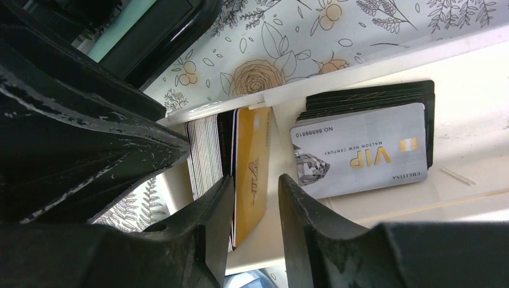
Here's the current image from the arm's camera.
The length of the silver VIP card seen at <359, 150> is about 0.086 m.
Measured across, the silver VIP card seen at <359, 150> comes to 0.054 m.
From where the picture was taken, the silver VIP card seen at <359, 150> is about 0.175 m away.
